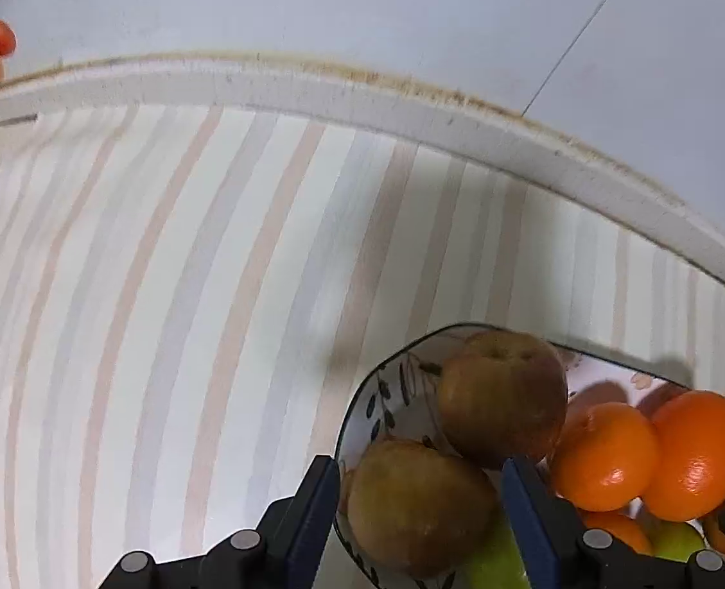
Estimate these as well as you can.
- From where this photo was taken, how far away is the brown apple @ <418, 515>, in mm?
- 128 millimetres
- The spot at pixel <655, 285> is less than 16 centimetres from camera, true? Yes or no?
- no
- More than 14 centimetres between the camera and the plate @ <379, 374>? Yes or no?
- yes
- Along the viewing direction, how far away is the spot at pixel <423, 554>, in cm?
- 12.4 centimetres
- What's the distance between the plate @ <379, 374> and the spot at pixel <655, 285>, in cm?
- 23.0 centimetres
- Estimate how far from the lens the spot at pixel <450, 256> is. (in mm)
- 235 millimetres
